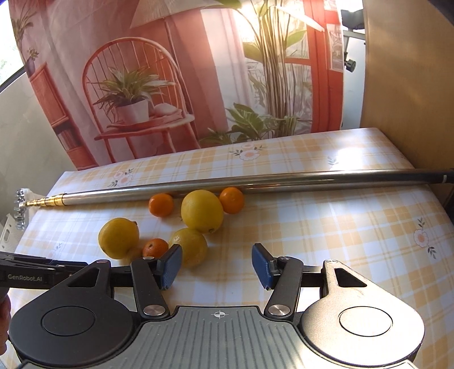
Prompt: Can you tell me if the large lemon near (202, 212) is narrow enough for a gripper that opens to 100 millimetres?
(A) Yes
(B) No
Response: (A) Yes

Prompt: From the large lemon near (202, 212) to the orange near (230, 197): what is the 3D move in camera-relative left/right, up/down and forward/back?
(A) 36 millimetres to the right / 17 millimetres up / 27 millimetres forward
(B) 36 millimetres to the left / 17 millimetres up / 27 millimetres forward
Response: (A) 36 millimetres to the right / 17 millimetres up / 27 millimetres forward

